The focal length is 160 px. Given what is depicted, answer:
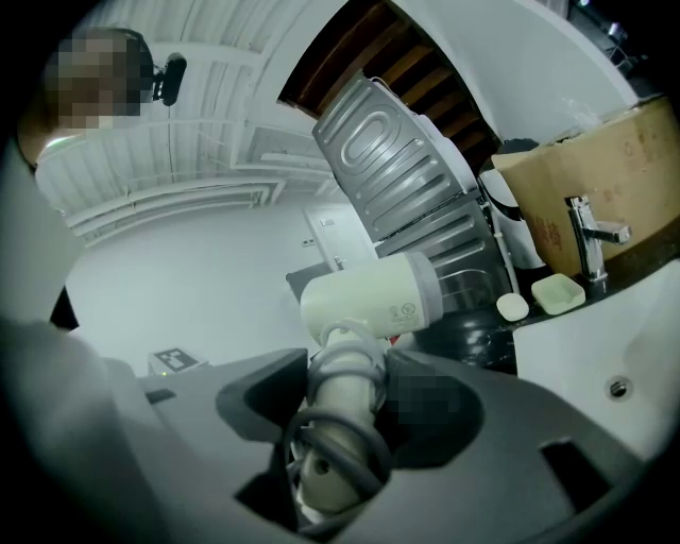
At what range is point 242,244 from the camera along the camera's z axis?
176.7 centimetres

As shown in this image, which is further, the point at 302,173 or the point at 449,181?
the point at 302,173

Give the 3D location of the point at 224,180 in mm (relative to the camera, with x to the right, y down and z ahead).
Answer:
(-1331, -998, 1363)

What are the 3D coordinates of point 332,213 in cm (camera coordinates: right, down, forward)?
(-27.1, -109.8, 291.0)

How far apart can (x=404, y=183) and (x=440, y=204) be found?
0.18 m

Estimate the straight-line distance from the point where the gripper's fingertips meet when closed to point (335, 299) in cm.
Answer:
3.4

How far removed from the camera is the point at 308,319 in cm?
12.1

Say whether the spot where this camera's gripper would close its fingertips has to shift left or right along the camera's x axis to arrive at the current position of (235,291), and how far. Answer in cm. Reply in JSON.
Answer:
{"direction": "left", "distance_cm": 122.2}

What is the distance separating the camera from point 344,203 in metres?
3.24

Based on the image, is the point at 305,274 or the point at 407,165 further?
the point at 305,274

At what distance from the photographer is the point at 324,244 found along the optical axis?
100.22 inches

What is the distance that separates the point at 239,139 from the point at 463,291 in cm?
199.9

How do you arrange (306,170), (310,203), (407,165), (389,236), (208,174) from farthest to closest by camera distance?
1. (310,203)
2. (306,170)
3. (208,174)
4. (389,236)
5. (407,165)

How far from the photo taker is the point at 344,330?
0.10 metres

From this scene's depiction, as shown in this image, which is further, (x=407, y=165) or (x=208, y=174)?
(x=208, y=174)

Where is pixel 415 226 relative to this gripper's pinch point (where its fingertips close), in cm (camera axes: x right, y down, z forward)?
(30.2, -24.1, 52.9)

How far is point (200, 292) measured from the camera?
1324 millimetres

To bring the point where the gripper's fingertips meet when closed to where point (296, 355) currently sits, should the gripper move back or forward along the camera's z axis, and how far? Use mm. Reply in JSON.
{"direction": "back", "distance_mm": 24}

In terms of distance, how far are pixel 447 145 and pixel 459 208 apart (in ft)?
0.90

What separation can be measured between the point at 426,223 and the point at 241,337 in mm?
1892

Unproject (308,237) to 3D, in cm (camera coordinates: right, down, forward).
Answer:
(-58.4, -52.3, 241.2)

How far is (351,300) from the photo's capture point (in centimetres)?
11.4

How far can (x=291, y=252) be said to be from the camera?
215.0 centimetres

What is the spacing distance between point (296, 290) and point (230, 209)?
1.42 metres

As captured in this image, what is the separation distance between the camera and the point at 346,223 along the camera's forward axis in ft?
10.03

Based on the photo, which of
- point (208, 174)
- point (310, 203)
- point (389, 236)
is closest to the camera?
point (389, 236)

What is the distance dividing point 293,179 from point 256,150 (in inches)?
29.84
